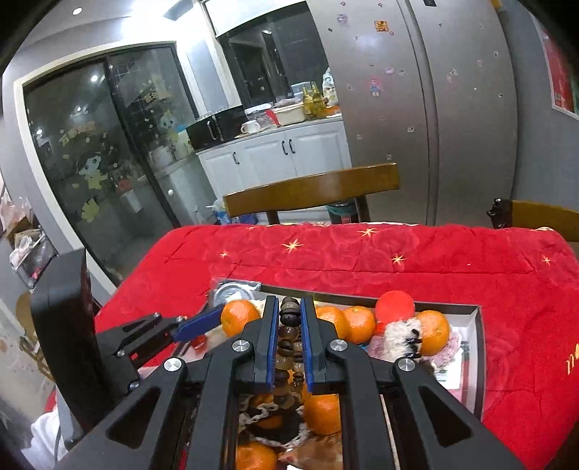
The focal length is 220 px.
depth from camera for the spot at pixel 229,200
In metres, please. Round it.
0.61 metres

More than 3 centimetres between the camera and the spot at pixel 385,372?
yep

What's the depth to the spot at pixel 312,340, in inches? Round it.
3 inches

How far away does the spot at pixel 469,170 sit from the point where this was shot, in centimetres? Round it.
74 centimetres

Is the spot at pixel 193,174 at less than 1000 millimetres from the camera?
nope

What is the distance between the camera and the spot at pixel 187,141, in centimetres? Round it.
179 centimetres

